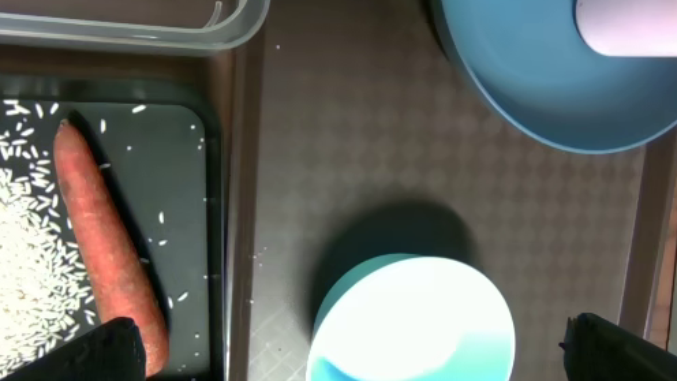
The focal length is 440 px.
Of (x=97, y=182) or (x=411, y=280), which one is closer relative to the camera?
(x=97, y=182)

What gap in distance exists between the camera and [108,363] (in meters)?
0.087

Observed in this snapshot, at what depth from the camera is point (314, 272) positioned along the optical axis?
26.5 centimetres

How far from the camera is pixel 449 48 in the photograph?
0.237 metres

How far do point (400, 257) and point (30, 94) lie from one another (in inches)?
8.19

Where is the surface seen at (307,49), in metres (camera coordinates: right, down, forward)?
(-0.017, -0.078, 0.245)

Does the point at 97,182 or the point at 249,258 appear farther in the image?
the point at 249,258

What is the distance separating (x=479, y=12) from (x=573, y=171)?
125mm

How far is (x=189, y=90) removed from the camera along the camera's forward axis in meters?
0.235

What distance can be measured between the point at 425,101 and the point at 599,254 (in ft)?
0.570

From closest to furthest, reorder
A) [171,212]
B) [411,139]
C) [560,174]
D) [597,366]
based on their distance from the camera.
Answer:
[597,366] < [171,212] < [411,139] < [560,174]

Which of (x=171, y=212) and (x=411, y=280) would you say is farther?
(x=411, y=280)

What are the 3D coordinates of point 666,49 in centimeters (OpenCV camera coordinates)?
(17.5, -7.5, 22.9)

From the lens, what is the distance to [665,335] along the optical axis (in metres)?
0.342

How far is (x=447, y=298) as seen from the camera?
0.278 metres

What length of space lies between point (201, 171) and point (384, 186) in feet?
0.344

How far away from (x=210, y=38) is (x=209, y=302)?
0.472 ft

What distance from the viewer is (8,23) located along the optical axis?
21.0 cm

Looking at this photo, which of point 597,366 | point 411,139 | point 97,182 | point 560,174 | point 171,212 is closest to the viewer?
point 597,366

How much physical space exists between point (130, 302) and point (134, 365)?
0.463 feet

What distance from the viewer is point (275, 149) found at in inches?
9.79

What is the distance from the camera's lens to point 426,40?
0.259 metres

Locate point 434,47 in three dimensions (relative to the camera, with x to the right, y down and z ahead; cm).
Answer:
(5.7, -8.5, 26.1)
